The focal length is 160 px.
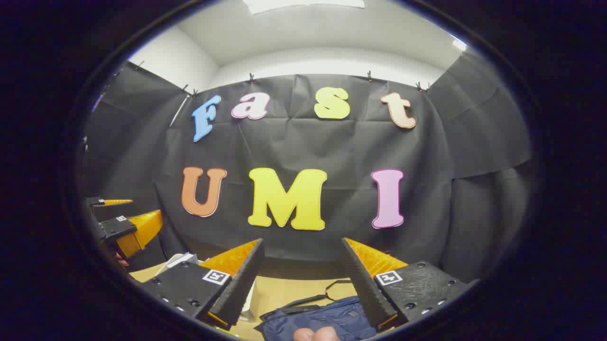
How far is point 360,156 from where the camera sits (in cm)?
67.7

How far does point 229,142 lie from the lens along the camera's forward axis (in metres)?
0.75

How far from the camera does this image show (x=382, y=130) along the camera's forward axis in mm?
676

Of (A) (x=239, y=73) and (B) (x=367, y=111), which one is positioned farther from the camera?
(A) (x=239, y=73)

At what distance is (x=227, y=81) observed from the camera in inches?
36.17

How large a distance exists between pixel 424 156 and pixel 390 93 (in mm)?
493

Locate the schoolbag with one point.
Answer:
[327,317]

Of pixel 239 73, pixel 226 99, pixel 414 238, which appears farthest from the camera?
pixel 239 73

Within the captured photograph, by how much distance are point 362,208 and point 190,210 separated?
35.27 inches

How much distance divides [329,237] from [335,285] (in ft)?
1.12

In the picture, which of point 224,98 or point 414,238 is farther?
point 224,98

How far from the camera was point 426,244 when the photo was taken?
0.54 meters

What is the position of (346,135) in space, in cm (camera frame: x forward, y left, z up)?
(69.8, -22.1, 27.2)

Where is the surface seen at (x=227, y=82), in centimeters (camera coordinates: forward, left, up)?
(91.5, 60.4, 96.2)

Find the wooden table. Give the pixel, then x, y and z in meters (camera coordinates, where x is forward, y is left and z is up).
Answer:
(294,289), at (0.614, 0.032, -0.588)

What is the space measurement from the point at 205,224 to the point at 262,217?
344 millimetres

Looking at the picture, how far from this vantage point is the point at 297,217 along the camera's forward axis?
26.08 inches

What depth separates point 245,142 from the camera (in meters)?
0.74

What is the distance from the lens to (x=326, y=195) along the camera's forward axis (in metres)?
0.66
